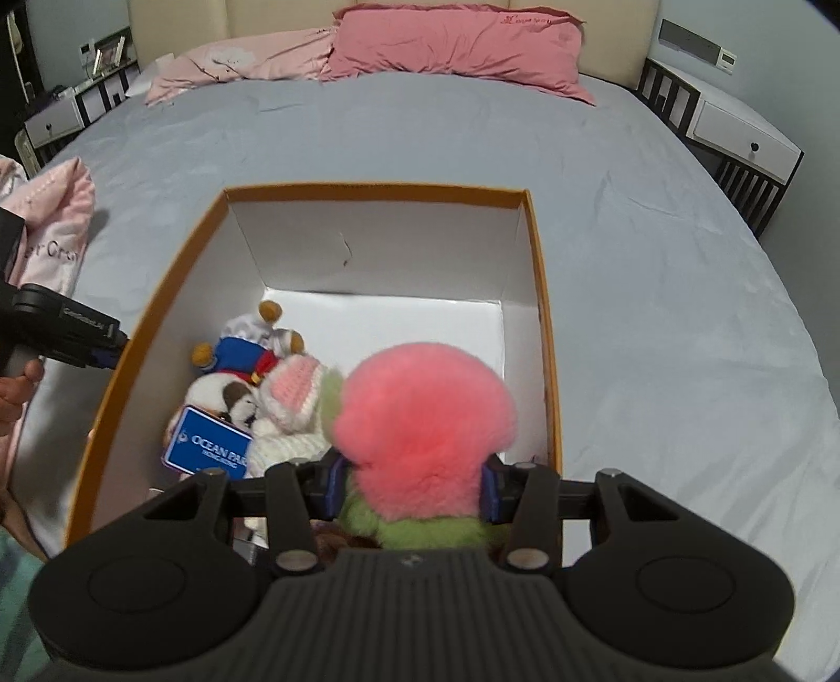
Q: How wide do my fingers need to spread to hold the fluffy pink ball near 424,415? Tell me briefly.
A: Best guess: 5.9 centimeters.
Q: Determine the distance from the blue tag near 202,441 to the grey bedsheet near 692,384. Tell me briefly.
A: I get 39.9 centimeters.
